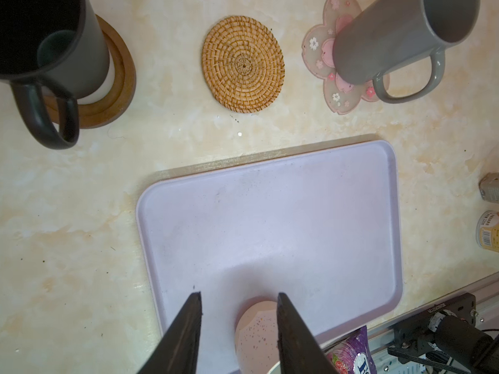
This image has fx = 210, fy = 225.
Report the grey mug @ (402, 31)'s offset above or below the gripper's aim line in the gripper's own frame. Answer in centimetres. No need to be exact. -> up by 12 centimetres
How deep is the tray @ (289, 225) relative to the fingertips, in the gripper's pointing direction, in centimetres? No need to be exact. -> 18 centimetres
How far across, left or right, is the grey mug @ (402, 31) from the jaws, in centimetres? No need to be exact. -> right by 17 centimetres
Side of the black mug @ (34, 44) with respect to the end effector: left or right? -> left
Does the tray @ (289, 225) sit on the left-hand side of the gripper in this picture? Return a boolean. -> false
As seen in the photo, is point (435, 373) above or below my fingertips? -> below
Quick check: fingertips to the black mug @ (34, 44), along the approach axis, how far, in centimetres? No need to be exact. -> 16 centimetres
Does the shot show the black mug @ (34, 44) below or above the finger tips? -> above
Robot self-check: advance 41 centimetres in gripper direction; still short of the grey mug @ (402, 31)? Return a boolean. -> false
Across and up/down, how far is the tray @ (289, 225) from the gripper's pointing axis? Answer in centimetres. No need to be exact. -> right by 8 centimetres; down by 10 centimetres
